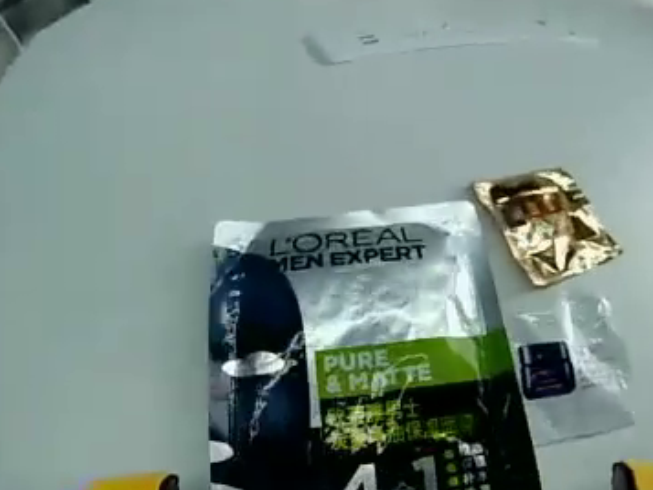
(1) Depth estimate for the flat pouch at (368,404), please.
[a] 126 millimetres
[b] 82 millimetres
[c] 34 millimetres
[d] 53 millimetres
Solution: a
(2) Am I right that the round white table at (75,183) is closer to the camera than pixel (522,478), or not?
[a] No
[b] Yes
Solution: a
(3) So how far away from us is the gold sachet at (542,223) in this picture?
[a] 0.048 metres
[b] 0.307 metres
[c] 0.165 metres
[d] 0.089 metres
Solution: c
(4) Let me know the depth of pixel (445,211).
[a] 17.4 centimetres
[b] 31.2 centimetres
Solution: a
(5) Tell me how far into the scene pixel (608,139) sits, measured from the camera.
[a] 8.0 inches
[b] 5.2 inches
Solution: a
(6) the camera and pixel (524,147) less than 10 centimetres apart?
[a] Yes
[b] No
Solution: b
